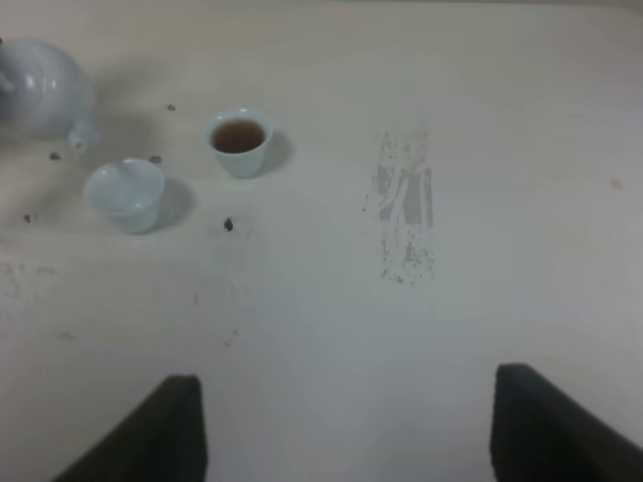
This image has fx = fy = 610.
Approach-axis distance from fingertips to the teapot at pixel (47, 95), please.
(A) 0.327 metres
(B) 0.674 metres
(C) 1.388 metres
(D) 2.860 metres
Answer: A
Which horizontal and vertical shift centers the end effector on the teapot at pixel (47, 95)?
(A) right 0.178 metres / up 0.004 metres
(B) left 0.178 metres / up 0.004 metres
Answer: B
